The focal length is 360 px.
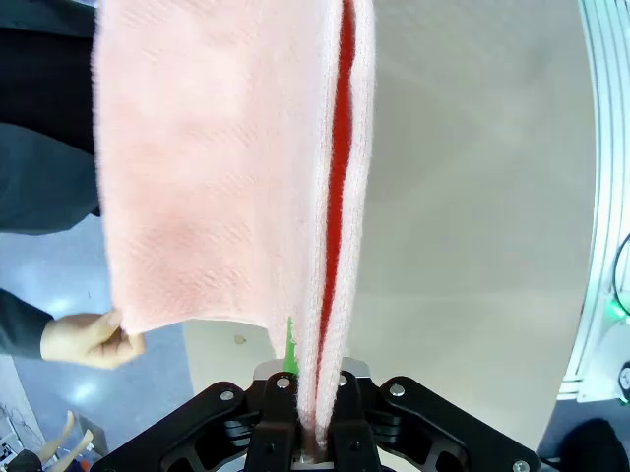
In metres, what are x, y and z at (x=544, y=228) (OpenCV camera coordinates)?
(0.294, -0.017, 0.389)

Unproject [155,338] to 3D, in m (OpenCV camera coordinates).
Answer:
(-0.827, 0.507, 1.692)

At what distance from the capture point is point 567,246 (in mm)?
384

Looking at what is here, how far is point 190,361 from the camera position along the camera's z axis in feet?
1.818

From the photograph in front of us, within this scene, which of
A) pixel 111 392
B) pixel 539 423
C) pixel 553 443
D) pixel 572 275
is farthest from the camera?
pixel 111 392

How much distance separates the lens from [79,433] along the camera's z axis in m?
2.133

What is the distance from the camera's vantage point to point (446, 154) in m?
0.403

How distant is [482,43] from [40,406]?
367.3cm

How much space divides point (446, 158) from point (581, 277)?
0.250m

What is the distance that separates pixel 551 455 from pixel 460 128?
1914 millimetres

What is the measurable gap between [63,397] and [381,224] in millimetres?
2887

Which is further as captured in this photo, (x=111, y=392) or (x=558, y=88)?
(x=111, y=392)

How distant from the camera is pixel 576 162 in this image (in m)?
0.362

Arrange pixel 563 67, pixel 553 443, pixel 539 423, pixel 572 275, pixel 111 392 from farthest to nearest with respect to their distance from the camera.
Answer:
pixel 111 392, pixel 553 443, pixel 539 423, pixel 572 275, pixel 563 67

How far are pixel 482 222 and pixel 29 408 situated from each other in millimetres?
3873

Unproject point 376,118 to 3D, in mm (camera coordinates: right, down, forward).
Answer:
(77, -150, 414)

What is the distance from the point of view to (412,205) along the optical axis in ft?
1.392

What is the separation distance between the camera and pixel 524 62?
0.355 metres

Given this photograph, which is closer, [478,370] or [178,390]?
[478,370]

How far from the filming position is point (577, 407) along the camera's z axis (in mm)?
1265

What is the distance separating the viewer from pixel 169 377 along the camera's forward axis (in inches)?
67.89

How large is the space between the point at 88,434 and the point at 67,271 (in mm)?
1374
